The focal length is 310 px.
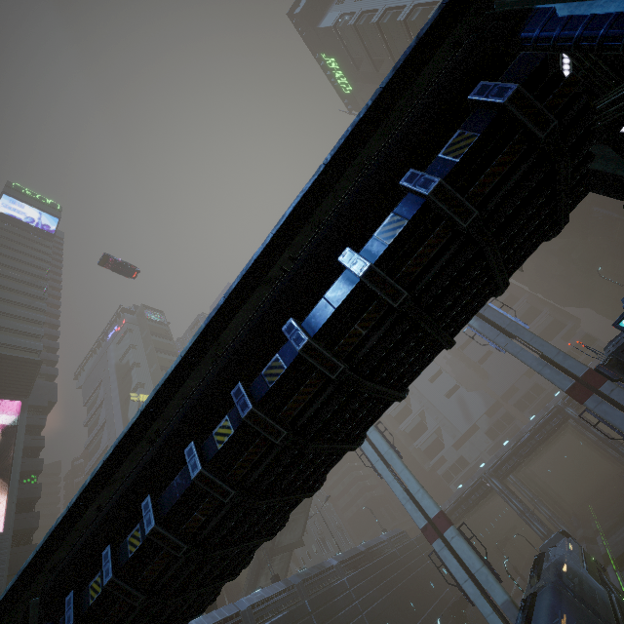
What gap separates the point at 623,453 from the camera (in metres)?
36.2

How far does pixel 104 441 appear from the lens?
61344 millimetres

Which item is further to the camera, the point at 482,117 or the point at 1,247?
the point at 1,247

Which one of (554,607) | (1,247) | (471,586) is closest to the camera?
(554,607)

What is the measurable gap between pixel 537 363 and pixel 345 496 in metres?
70.4

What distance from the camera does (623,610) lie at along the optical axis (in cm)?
1752

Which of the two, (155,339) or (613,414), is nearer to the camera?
(613,414)

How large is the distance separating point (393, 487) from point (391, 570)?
58.8 feet

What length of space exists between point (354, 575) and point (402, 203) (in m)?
38.1

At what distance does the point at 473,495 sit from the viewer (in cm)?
4331

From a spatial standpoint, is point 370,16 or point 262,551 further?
point 370,16

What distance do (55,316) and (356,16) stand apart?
71849 millimetres

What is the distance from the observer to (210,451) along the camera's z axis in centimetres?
498

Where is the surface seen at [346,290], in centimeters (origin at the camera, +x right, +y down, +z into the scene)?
(49, -31, 439)

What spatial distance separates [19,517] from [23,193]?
198ft

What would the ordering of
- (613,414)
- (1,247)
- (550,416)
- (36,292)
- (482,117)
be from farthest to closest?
(1,247) → (36,292) → (550,416) → (613,414) → (482,117)

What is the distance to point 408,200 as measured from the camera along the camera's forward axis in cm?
426

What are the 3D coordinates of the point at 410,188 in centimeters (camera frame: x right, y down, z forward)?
(132, -164, 415)

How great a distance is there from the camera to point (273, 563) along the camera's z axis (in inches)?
1288

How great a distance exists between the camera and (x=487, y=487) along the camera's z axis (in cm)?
4272

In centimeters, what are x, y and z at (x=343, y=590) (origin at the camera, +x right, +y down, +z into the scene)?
(289, 2536, 2842)

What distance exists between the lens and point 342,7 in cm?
5594

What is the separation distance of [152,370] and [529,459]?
7251cm
